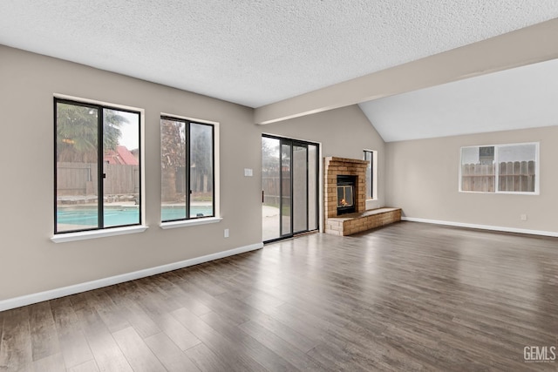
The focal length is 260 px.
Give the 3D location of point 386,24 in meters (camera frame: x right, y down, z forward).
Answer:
(0.89, -1.33, 2.17)

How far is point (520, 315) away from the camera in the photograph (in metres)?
2.40

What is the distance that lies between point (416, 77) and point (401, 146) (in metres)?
5.76

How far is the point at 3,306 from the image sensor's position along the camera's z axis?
8.24ft

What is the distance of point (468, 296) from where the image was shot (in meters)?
2.80

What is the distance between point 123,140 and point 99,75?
0.78 metres

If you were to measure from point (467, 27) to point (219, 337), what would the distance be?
3274 mm

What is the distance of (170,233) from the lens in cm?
367

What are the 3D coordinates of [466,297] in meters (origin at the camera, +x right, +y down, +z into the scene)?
(1.97, 1.18, 2.78)

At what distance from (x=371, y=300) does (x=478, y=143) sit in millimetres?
6148

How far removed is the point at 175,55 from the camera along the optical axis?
271 cm

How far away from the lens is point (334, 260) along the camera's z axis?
412 centimetres

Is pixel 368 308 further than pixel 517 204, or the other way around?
pixel 517 204

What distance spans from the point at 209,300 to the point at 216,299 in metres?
0.07

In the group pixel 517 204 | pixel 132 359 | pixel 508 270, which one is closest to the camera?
pixel 132 359

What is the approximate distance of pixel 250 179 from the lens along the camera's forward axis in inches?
184

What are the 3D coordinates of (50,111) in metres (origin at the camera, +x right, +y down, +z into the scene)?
(-2.40, -0.79, 2.76)

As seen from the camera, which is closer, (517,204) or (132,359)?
(132,359)

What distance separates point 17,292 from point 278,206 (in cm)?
383

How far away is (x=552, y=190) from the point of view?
577 cm

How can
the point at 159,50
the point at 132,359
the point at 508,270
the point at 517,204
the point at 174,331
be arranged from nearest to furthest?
1. the point at 132,359
2. the point at 174,331
3. the point at 159,50
4. the point at 508,270
5. the point at 517,204

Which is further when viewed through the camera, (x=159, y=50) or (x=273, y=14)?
(x=159, y=50)

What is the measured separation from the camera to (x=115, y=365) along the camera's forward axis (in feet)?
5.85
